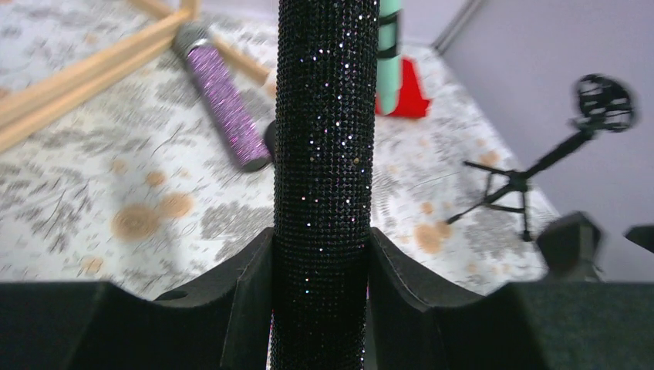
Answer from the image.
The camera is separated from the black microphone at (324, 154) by 11.4 cm.
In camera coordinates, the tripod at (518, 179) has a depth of 50.1 cm.
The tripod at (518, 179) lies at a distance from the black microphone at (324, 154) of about 48.4 cm.
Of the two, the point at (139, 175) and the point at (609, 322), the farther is the point at (139, 175).
